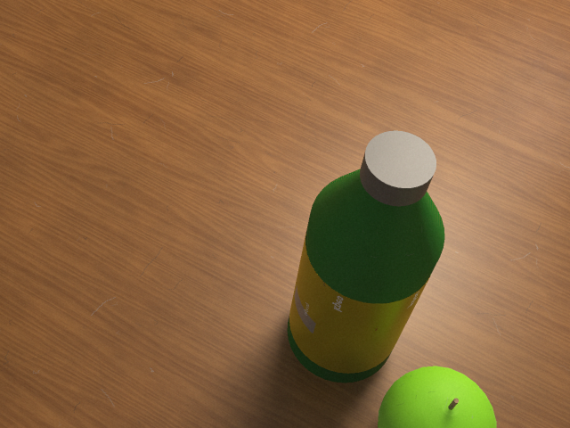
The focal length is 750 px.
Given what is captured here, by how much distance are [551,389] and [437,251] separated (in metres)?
0.157

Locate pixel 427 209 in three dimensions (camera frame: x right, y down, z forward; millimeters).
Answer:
(63, -2, 331)

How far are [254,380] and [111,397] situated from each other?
80 millimetres

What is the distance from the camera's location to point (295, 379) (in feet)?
1.418

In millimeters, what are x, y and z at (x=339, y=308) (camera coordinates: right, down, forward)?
(26, 45, 361)

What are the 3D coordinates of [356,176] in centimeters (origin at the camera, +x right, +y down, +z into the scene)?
(3.2, -1.6, 33.2)

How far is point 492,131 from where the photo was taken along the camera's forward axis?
551mm

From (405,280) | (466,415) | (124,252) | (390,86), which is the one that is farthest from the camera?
(390,86)

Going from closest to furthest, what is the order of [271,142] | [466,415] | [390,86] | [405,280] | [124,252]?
[405,280] < [466,415] < [124,252] < [271,142] < [390,86]

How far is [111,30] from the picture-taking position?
1.885 feet

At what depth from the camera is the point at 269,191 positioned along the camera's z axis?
1.654 feet

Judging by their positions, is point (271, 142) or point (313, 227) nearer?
point (313, 227)

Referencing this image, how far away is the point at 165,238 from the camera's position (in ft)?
1.564

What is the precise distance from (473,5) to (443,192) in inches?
7.87

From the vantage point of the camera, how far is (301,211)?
0.497 metres

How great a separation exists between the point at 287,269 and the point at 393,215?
163 mm

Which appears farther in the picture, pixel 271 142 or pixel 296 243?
pixel 271 142

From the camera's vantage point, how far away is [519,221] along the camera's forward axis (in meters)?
0.508

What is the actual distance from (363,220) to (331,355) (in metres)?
0.110

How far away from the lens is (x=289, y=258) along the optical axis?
1.564 feet

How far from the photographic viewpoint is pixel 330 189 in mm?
349

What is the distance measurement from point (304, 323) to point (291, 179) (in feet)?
0.449
